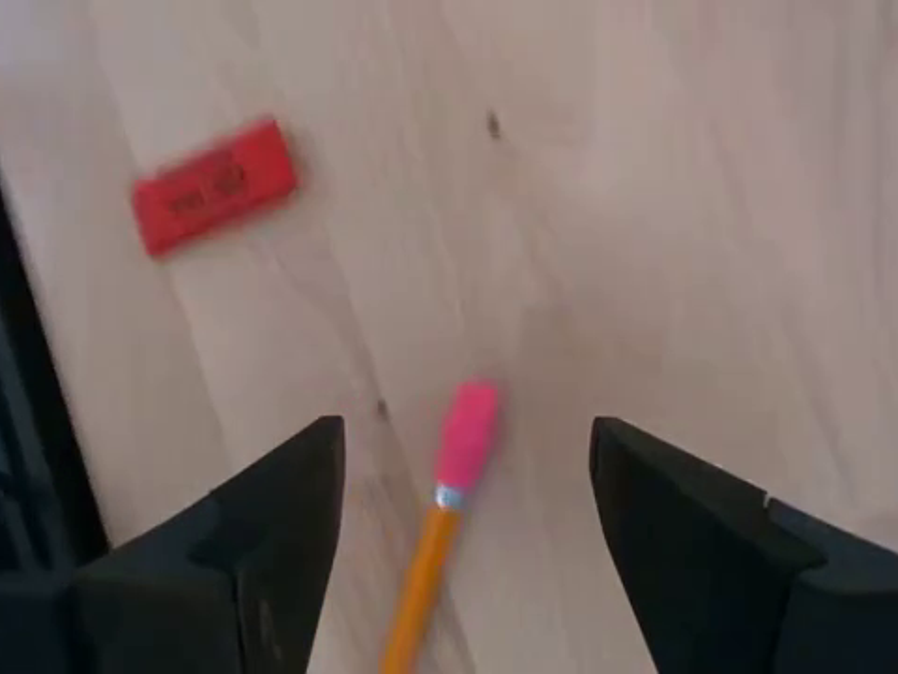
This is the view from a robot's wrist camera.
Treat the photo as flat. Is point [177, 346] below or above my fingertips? above
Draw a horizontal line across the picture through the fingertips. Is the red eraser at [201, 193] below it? no
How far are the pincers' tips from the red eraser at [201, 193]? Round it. 0.11 meters
